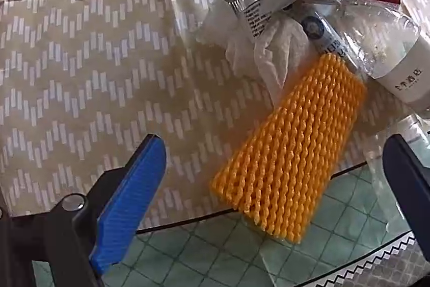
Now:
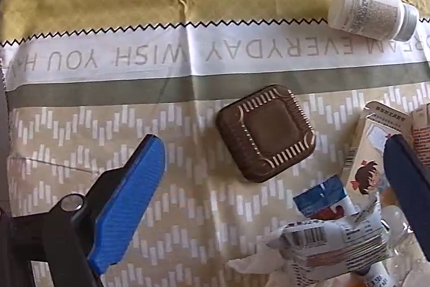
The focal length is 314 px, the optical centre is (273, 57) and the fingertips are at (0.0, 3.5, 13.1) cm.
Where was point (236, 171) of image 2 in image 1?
out of view
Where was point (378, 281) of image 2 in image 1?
[337, 45]
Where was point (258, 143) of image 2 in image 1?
out of view
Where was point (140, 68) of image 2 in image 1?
out of view
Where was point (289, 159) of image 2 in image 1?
out of view
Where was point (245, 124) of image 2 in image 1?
out of view
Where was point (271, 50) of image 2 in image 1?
out of view
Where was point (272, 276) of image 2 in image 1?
[230, 39]
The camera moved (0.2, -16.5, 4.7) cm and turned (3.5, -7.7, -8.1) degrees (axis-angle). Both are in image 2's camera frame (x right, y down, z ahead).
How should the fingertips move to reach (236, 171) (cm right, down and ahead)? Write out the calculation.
Same point in image 1: out of view, so can't triangulate
Depth by eye ≈ 24.6 cm
Right of the camera ≈ -3.0 cm
Down from the camera ≈ 9.4 cm
From the fingertips = (right, down, depth) − fingertips = (-3.0, 9.4, 24.6) − (0.0, 3.5, 13.1) = (-3.0, 5.9, 11.5) cm
Between the fingers? no
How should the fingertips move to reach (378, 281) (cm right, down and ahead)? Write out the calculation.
Same point in image 1: (337, 45)
Lens distortion: too large to triangulate
Depth by eye ≈ 19.5 cm
Right of the camera ≈ 8.5 cm
Down from the camera ≈ 17.9 cm
From the fingertips = (right, down, depth) − fingertips = (8.5, 17.9, 19.5) − (0.0, 3.5, 13.1) = (8.5, 14.4, 6.4) cm
Between the fingers? no
